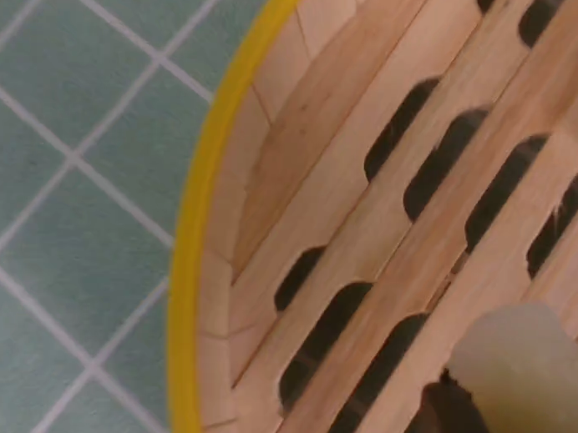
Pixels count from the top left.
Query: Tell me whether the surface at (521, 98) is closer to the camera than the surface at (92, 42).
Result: Yes.
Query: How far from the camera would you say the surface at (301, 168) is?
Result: Roughly 7.8 in.
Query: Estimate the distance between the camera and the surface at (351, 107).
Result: Roughly 8.0 in.
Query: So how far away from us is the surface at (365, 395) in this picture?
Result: Roughly 7.5 in.
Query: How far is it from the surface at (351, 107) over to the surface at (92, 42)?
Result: Roughly 4.8 in.
